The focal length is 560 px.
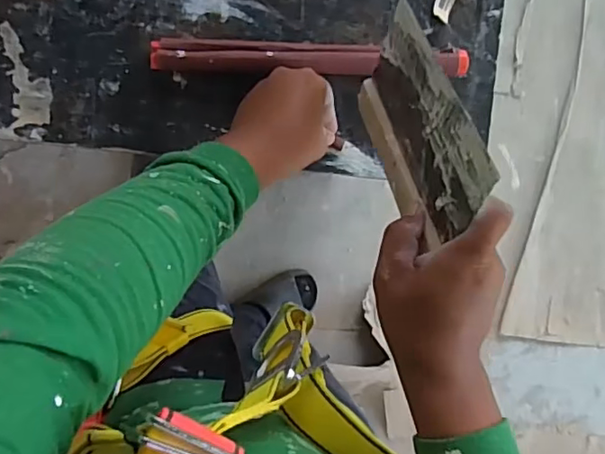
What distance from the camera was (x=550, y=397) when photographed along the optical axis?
1512 millimetres

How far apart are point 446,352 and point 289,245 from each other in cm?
101.1

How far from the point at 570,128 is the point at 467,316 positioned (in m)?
1.252

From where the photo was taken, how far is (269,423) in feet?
1.321

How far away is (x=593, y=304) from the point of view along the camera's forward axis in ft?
4.918

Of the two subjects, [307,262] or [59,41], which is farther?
[307,262]

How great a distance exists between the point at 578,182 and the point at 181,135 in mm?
1223

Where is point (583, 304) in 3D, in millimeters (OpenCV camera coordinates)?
(731, 197, 1497)

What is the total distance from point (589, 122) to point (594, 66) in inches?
5.65

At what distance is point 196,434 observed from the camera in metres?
0.273

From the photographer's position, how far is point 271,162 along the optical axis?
48.2 centimetres

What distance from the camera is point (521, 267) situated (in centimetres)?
146.8

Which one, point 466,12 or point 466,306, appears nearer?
point 466,306

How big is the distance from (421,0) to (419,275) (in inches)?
13.70

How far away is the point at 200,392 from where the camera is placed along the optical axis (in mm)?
495

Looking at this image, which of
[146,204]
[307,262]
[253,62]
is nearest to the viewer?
[146,204]

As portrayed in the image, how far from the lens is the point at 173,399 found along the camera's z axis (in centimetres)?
48.7

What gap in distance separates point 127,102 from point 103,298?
31.1cm

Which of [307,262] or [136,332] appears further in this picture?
[307,262]

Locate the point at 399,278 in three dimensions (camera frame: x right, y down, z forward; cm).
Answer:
(6.5, 3.4, 38.3)

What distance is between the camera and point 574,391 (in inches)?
59.78

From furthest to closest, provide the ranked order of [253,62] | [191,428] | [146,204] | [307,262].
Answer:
[307,262] > [253,62] > [146,204] > [191,428]

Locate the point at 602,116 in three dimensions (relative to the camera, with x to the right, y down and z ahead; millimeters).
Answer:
(776, -288, 1455)
